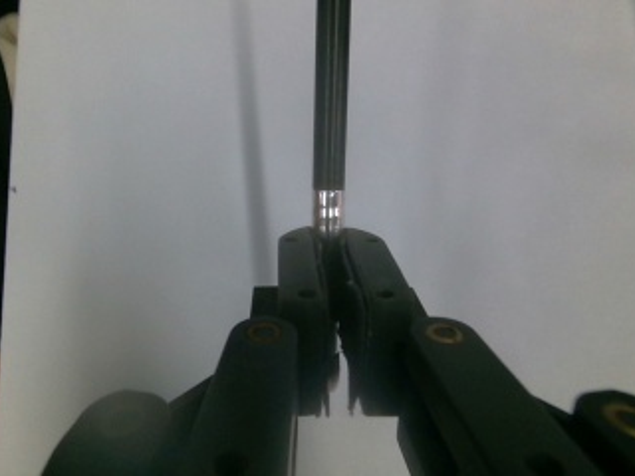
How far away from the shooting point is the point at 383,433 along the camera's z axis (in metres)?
0.176

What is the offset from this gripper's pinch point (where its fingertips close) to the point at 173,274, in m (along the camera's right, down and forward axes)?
(-0.062, 0.009, 0.065)

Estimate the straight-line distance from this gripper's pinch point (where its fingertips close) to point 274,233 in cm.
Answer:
7.3

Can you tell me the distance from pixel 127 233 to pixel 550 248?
0.591 feet

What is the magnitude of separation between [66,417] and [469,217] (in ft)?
0.612

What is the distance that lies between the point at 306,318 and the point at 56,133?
16.9 cm

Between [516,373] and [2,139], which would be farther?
[2,139]

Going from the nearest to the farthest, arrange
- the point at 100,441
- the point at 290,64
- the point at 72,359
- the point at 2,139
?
1. the point at 100,441
2. the point at 72,359
3. the point at 290,64
4. the point at 2,139

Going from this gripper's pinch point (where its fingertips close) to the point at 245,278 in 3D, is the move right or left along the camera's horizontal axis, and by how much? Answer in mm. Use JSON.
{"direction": "left", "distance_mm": 32}

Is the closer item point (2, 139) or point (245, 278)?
point (245, 278)

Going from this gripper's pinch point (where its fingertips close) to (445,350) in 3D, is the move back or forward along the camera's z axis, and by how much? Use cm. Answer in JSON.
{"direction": "back", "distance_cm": 5.1}

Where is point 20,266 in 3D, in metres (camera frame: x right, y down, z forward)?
(-0.126, 0.012, 0.173)

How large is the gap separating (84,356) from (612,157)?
0.791 ft

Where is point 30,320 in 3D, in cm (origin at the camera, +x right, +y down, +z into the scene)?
(-11.9, 3.4, 17.1)

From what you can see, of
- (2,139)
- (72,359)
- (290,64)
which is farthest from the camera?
(2,139)

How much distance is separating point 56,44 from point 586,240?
25.0 centimetres

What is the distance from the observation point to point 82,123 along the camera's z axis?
184 mm

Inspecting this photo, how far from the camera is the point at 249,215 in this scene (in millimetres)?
183

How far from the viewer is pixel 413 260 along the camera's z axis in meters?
0.185

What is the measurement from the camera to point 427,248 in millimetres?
186

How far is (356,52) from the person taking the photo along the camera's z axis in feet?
0.642

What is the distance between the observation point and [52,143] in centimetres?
18.2

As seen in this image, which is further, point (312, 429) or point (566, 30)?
point (566, 30)

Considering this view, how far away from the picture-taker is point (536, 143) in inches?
7.68

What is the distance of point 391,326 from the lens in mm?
69

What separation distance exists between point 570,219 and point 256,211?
13.5 centimetres

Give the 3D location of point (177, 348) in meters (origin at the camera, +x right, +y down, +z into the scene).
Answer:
(-0.058, 0.045, 0.174)
